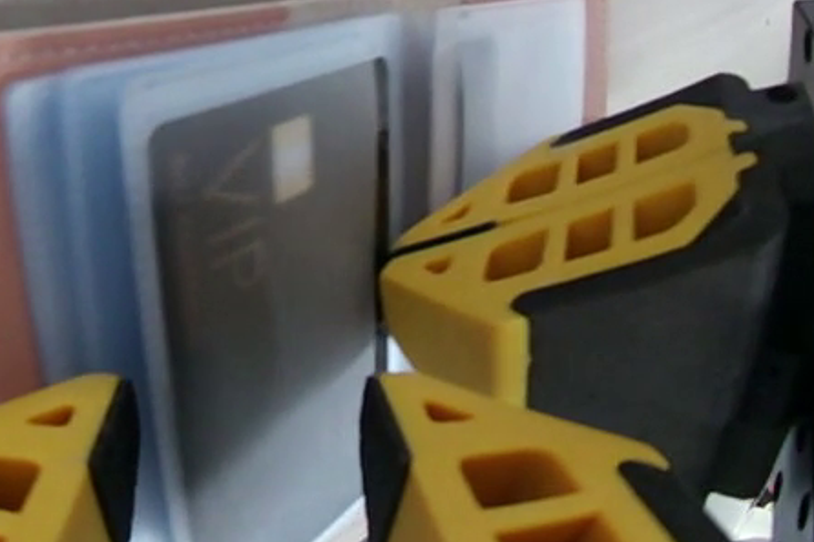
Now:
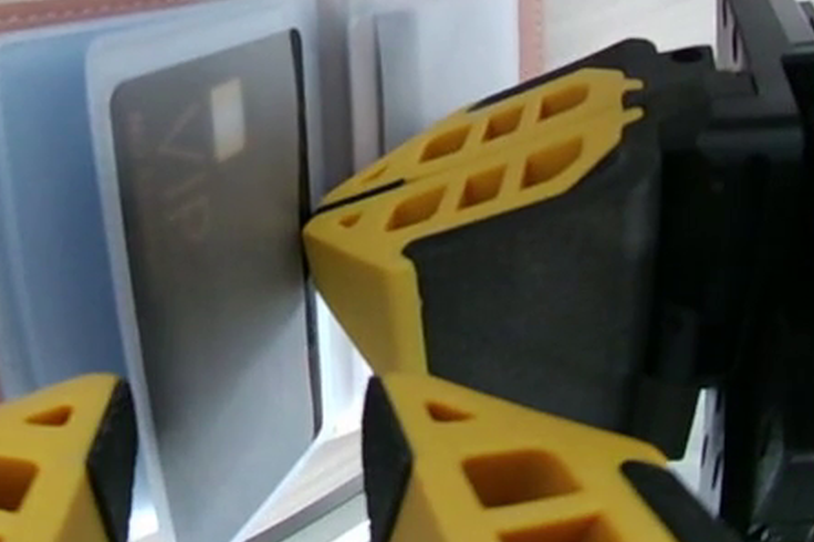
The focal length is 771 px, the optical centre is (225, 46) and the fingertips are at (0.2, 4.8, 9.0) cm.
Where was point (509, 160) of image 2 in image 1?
[614, 206]
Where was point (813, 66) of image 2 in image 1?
out of view
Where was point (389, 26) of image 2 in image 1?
[471, 54]
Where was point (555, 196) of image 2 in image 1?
[677, 249]
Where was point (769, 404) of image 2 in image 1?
out of view
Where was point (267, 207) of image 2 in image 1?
[334, 249]
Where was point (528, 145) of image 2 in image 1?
[632, 189]
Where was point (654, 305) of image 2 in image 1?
[759, 354]
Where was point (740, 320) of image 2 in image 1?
out of view
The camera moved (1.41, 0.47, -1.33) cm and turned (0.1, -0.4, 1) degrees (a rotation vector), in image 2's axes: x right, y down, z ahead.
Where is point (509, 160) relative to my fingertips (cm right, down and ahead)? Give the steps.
Same point in image 1: (614, 206)
Lens distortion: too large to triangulate
Estimated depth: about 11.2 cm
Right of the camera: about 4.4 cm
Down from the camera: about 1.8 cm
From the fingertips = (right, down, depth) - fingertips = (4.4, 1.8, 11.2) - (0.2, 4.8, 9.0) = (4.2, -3.0, 2.2) cm
Between the fingers? no
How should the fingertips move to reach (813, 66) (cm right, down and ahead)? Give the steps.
Same point in image 1: out of view, so can't triangulate
Estimated depth: about 9.0 cm
Right of the camera: about 9.0 cm
Down from the camera: about 0.3 cm
From the fingertips = (right, down, depth) - fingertips = (9.0, 0.3, 9.0) - (0.2, 4.8, 9.0) = (8.8, -4.5, 0.0) cm
Between the fingers? no
